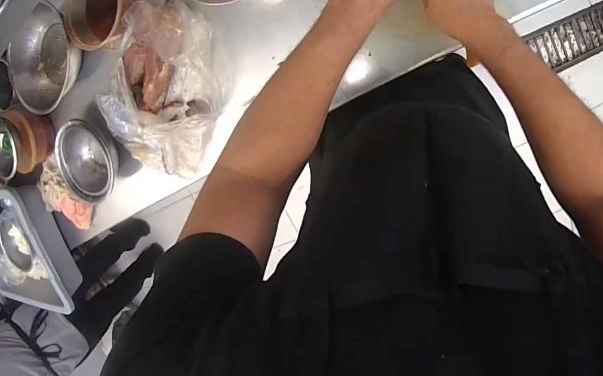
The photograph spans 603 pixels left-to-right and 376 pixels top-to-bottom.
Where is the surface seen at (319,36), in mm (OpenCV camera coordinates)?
(18, -169, 385)

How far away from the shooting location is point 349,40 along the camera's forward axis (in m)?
0.38

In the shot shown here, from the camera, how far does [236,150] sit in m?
0.36

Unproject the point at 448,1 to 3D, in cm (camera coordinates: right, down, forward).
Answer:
(16.8, -21.3, 35.9)

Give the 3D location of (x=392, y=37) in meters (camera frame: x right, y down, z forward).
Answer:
(0.130, -0.218, 0.489)

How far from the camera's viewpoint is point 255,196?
1.139ft

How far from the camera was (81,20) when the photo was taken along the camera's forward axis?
55.9 centimetres

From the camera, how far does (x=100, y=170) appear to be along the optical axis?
0.70 m

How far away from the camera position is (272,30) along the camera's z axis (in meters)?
0.54

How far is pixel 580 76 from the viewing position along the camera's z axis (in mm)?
1135

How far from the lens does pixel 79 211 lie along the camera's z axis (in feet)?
2.43

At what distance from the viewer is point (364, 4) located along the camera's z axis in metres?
0.38
